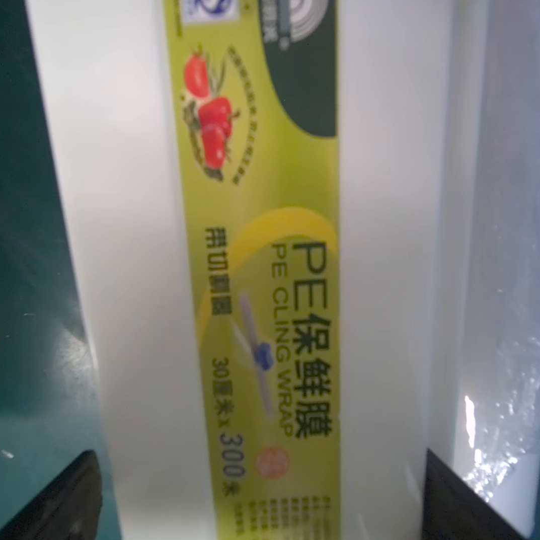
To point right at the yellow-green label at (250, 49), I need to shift 0 in right and 4 in up.
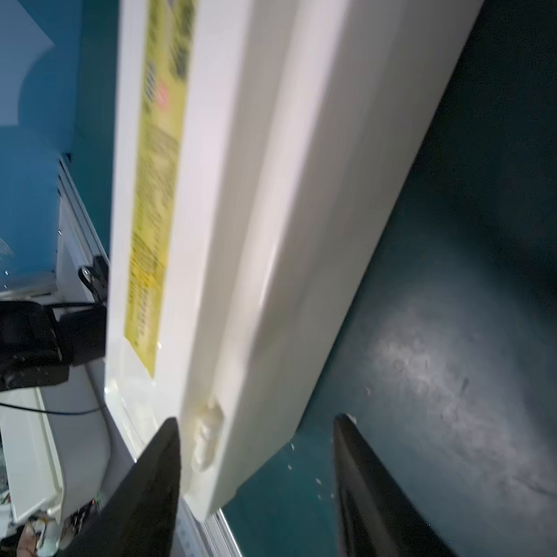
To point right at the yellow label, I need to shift 1 in left and 4 in up.
